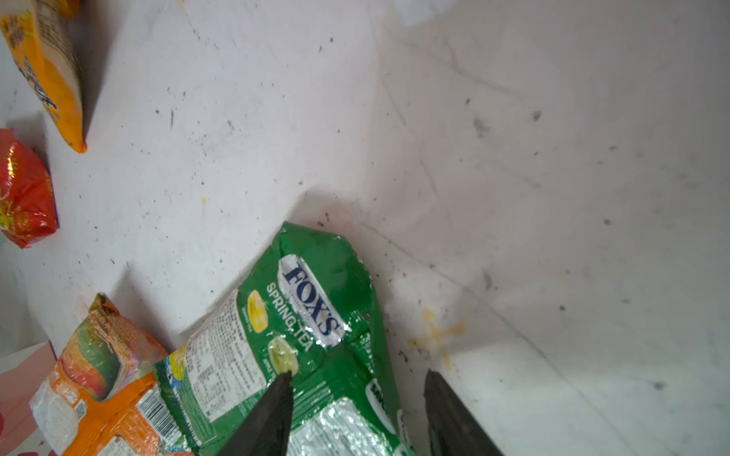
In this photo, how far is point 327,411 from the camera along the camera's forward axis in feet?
0.331

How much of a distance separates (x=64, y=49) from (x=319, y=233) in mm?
191

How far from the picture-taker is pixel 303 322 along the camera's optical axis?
4.35 inches

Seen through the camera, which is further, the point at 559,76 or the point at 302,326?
the point at 302,326

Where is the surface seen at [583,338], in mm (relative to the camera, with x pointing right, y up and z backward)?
(78, -31, -88)

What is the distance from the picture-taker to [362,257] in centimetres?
12.0

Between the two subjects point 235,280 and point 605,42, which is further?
point 235,280

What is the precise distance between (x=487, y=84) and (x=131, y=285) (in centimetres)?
26.7

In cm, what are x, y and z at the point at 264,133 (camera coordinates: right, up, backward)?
(-4.7, 5.2, -13.0)

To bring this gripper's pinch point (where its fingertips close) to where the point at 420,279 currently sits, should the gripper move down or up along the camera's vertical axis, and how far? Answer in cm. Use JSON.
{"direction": "up", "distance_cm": 3.5}

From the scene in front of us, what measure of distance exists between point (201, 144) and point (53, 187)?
0.199 m

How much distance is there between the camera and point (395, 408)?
4.14 inches

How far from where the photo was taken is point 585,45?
0.258ft

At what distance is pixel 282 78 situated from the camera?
12.1 cm

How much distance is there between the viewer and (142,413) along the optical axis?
16.9cm

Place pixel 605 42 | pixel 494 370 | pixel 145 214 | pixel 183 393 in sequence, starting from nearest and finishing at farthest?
pixel 605 42
pixel 494 370
pixel 183 393
pixel 145 214

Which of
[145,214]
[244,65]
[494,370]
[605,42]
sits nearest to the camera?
[605,42]

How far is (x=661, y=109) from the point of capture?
7.4 centimetres

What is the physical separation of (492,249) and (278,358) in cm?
10.0

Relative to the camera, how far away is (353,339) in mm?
105

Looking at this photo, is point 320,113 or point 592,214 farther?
point 320,113

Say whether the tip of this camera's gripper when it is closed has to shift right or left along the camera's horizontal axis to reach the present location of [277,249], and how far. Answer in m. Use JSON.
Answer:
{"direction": "left", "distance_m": 0.036}

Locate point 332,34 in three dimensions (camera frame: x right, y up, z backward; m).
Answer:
(-0.011, 0.083, -0.109)

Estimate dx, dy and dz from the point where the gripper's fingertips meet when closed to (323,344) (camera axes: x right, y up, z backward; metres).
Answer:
(-0.013, 0.011, -0.012)

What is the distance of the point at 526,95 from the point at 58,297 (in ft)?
1.377

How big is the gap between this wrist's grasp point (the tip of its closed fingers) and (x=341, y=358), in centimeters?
1.2

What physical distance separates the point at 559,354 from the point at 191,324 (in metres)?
0.210
